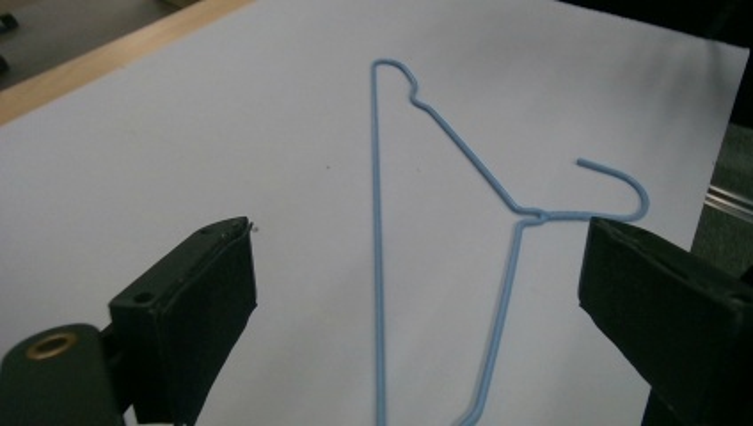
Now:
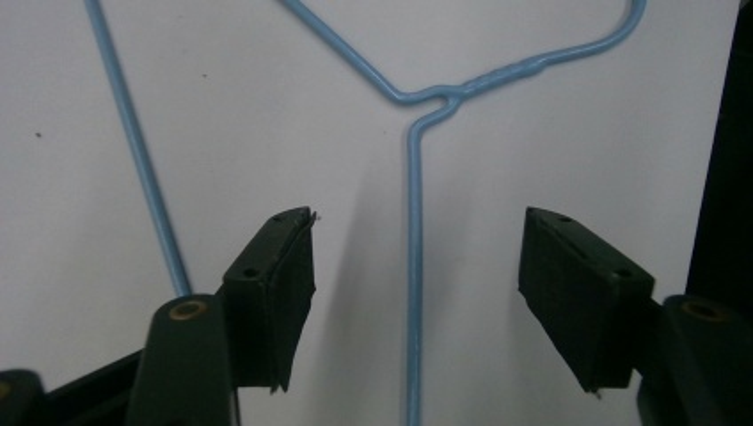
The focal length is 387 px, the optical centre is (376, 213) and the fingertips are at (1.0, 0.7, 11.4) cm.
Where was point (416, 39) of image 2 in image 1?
[529, 187]
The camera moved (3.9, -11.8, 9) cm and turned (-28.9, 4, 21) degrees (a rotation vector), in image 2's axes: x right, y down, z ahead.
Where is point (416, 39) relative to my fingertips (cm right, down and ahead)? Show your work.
Match in image 1: (529, 187)
Lens distortion: small
Without the rotation = (529, 187) rotated by (28.9, -4, -21) degrees = (465, -92)
Parallax in y = -92 − 39 = -131 px
Pixels from centre = -92 − 213 = -305 px
Depth = (focal length × move down − pixels from centre × move ahead) / parallax = (387 × (-11.8) − (-305) × 9) / (-131) = (-4566.6 − (-2745)) / (-131) = -1821.6 / (-131) = 13.9 cm
Right of the camera = (x − centre x) × depth / focal length = (416 − 376) × 13.9 / 387 = 1.4 cm
Down from the camera = (y − centre y) × depth / focal length = (39 − 213) × 13.9 / 387 = -6.2 cm
From the fingertips = (right, down, depth) − fingertips = (1.4, -6.2, 13.9) − (1.0, 0.7, 11.4) = (0.4, -6.9, 2.5) cm
Is that point where the fingertips would close? no
